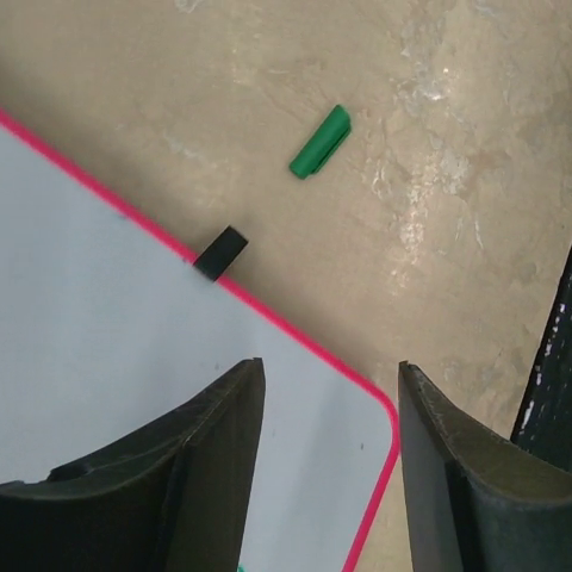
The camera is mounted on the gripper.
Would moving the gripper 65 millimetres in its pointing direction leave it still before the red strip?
Yes.
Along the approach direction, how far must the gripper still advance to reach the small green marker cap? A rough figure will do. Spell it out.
One hundred sixty millimetres.
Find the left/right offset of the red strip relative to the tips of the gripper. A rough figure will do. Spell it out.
One hundred sixteen millimetres left.
